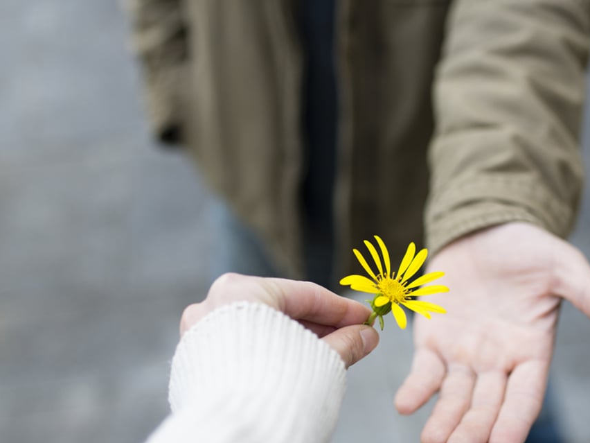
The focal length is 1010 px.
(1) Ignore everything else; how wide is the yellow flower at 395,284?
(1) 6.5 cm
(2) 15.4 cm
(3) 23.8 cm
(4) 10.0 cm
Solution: 1
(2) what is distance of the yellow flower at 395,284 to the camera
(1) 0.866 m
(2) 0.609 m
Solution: 2
